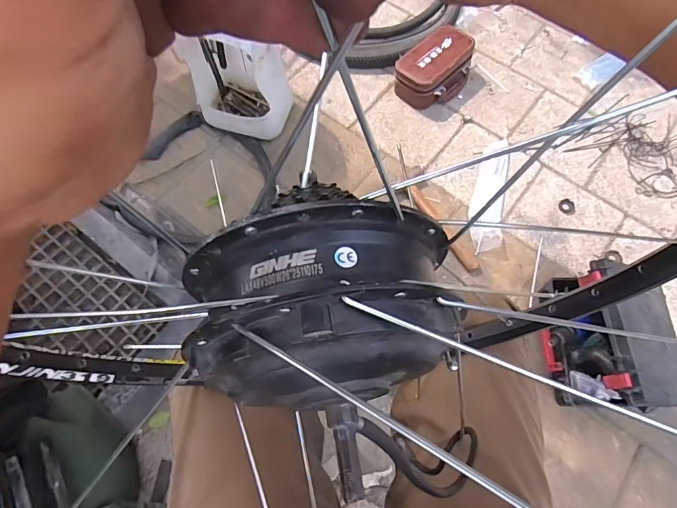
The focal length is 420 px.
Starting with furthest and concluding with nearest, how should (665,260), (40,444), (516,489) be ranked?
(40,444) > (516,489) > (665,260)

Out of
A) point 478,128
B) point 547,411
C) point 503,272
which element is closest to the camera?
point 547,411

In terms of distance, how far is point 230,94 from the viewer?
45.69 inches

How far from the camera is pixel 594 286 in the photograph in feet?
1.196

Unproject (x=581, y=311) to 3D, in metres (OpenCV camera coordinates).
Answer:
(0.227, 0.053, 0.381)

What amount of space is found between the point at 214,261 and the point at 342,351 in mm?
80

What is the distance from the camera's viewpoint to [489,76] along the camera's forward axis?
122.1 centimetres

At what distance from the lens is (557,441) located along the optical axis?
899 mm

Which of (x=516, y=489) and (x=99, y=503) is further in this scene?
(x=99, y=503)

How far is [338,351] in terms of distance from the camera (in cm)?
18.2

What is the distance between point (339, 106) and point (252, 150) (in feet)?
0.941

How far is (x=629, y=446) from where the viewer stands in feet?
2.857

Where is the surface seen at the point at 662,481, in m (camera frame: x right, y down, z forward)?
(0.678, 0.474, 0.848)

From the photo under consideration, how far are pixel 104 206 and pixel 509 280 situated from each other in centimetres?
102.6

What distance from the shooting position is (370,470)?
87.3cm

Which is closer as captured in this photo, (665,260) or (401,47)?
(665,260)

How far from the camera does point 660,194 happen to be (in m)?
1.077

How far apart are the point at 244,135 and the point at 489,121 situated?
69.2cm

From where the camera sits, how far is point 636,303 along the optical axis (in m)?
0.777

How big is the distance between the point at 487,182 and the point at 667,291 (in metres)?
0.508

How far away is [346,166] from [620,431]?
0.898 m

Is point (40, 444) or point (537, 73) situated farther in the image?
point (537, 73)

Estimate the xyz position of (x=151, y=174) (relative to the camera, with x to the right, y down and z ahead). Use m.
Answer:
(-0.483, -0.209, 1.130)
